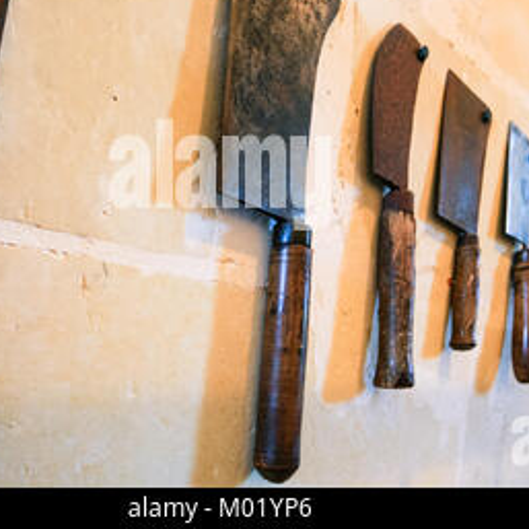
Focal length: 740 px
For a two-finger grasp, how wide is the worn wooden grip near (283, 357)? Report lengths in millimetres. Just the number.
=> 30
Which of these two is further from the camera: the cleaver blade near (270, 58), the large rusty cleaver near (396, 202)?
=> large rusty cleaver
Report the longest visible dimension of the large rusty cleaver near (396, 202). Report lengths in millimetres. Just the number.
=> 333
